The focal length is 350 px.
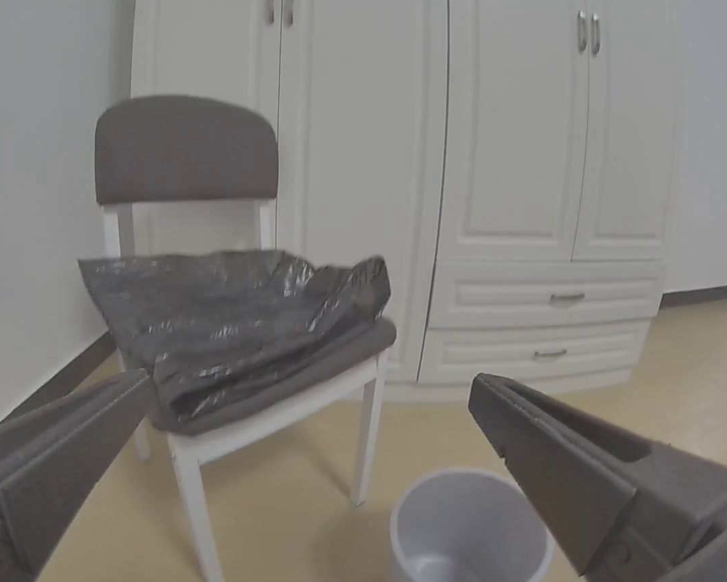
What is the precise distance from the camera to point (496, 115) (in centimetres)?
75.8

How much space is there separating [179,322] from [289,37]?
0.664m

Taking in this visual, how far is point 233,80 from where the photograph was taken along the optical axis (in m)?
0.679

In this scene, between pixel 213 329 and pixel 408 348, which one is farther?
pixel 408 348

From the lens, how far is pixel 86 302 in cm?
89.9

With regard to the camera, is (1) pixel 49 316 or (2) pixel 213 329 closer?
(2) pixel 213 329

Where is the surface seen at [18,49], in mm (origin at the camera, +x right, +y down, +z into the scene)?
(-762, -495, 422)

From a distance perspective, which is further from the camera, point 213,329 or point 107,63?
point 107,63

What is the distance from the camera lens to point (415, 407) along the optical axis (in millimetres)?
1053

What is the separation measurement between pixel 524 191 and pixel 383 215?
36.5cm

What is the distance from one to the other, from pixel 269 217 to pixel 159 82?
445 mm

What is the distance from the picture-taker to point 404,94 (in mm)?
724

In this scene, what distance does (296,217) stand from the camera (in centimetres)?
82.1

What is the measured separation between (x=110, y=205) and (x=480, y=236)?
32.37 inches

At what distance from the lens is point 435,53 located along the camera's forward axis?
0.690 meters

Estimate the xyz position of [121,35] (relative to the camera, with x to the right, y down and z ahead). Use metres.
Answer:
(-0.797, -0.818, 0.784)

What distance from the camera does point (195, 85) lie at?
2.212ft

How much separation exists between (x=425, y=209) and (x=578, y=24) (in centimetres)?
64.0

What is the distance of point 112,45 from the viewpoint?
0.756 metres

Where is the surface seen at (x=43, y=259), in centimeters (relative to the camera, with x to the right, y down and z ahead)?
(-82.1, -3.8, 68.9)

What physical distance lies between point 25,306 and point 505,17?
138.8 centimetres
